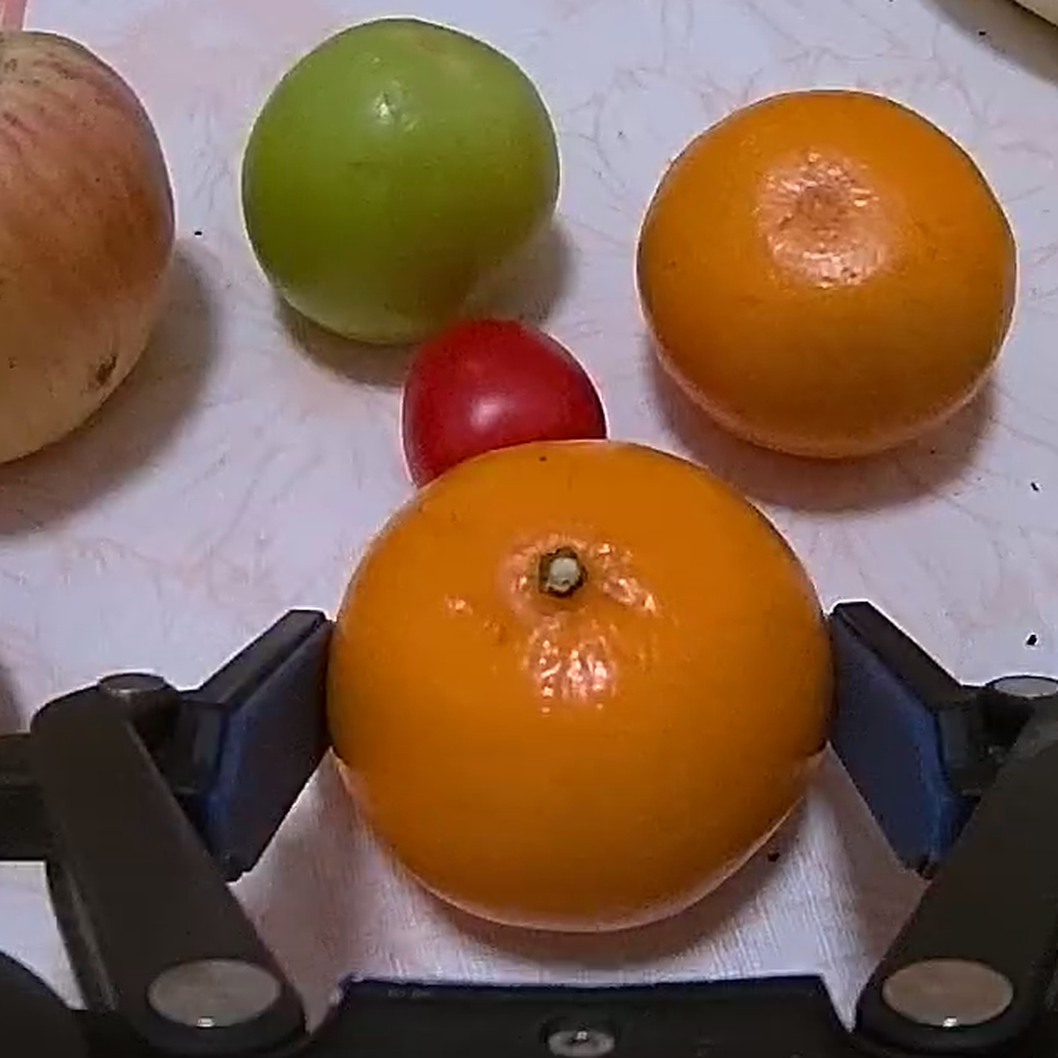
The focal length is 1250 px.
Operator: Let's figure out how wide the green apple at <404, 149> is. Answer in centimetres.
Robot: 5.2 centimetres.
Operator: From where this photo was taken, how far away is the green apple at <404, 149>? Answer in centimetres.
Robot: 18.8 centimetres.
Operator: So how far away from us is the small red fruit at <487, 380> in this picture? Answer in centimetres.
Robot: 18.1 centimetres.
